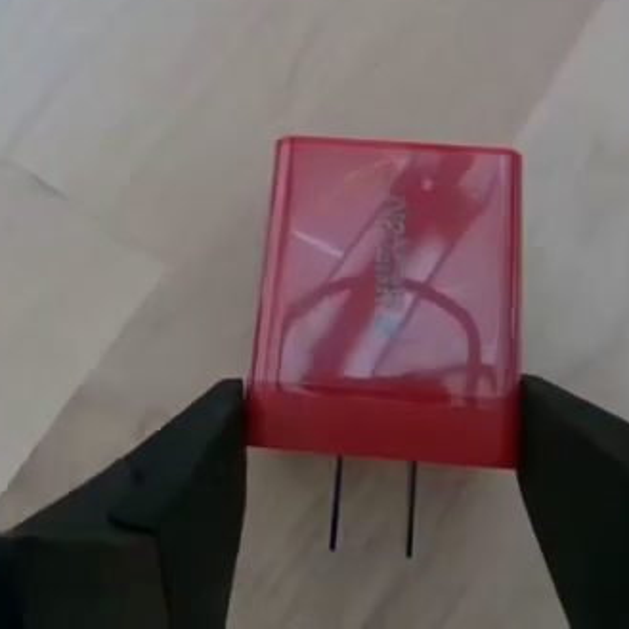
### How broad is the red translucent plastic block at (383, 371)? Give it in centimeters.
Approximately 4.1 centimeters.

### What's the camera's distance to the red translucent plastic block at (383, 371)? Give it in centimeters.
Approximately 9.6 centimeters.

